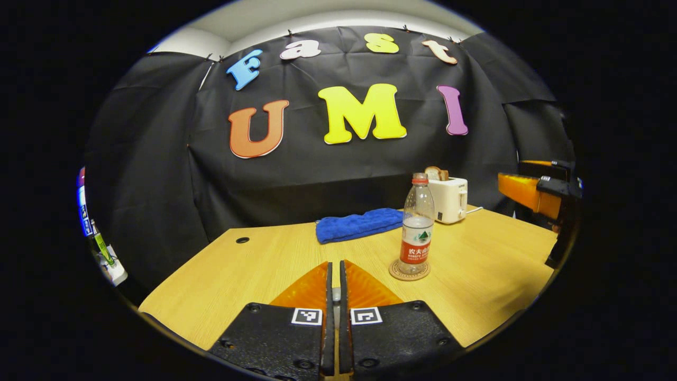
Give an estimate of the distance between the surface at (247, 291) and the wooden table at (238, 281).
approximately 0.050 m
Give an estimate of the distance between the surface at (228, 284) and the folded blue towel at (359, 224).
approximately 0.435 m
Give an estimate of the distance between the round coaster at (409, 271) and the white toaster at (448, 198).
approximately 0.298 m
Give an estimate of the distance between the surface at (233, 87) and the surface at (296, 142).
approximately 0.581 m
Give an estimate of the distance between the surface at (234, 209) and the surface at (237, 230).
approximately 0.113 m
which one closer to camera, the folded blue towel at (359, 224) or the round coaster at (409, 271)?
the round coaster
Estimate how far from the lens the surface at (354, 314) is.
approximately 0.066 m
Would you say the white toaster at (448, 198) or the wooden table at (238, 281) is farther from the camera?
the white toaster
